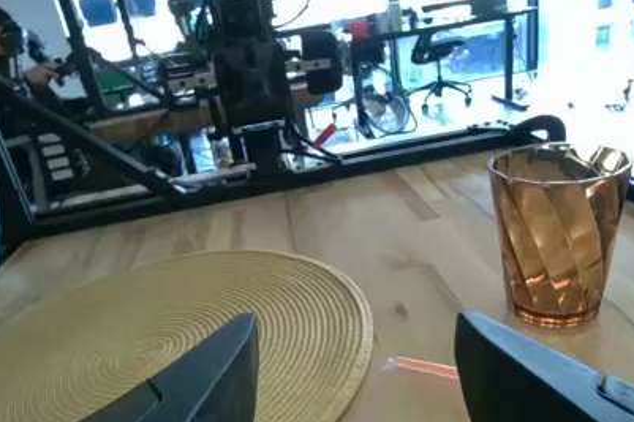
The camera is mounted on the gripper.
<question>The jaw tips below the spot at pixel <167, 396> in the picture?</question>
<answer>No.</answer>
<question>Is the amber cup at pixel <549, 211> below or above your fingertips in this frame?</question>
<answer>Above.</answer>
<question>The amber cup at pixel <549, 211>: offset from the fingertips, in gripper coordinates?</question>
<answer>Right 13.4 centimetres; down 3.4 centimetres; forward 21.8 centimetres.</answer>
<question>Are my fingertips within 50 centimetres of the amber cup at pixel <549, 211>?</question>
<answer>Yes.</answer>
